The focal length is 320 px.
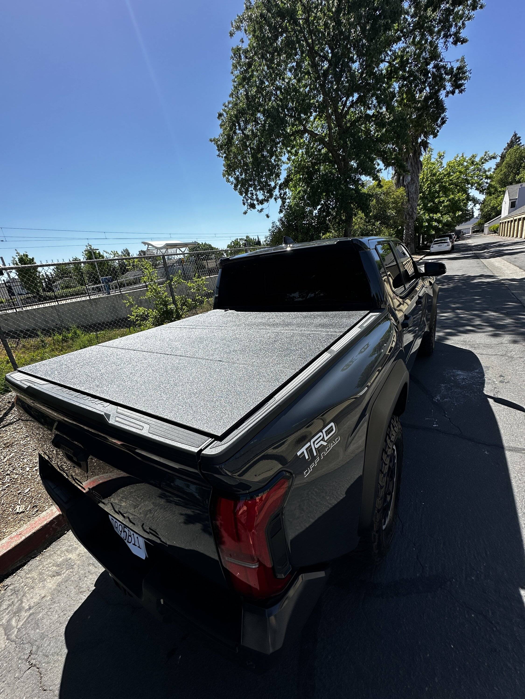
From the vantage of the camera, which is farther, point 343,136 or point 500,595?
point 343,136

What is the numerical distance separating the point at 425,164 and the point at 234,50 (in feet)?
97.3

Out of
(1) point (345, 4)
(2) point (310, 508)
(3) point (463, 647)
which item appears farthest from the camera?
(1) point (345, 4)

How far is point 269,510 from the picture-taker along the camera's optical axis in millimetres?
1007

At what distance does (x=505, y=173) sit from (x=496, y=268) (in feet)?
287

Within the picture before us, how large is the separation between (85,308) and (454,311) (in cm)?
952

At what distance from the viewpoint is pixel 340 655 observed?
1.55 meters

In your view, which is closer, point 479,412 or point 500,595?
point 500,595

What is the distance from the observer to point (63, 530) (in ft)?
8.43

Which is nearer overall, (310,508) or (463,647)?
(310,508)

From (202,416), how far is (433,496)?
214 centimetres

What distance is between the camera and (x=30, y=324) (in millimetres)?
7082

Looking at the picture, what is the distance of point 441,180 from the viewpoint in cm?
3331

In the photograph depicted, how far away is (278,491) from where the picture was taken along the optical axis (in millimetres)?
1037

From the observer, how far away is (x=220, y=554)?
106 centimetres

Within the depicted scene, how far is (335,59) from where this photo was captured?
36.9ft

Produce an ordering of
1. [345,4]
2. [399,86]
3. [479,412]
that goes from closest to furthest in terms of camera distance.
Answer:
[479,412] < [345,4] < [399,86]

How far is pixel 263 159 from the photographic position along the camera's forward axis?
13.4m

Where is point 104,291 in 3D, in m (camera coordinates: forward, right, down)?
(9.30, -4.66, -1.71)

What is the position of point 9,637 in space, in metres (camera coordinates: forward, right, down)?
(1.86, -1.50, 1.70)

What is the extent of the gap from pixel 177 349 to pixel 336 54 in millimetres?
14357

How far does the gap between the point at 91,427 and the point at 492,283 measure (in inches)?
506

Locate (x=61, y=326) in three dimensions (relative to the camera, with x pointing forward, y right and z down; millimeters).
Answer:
(7434, -4746, -536)
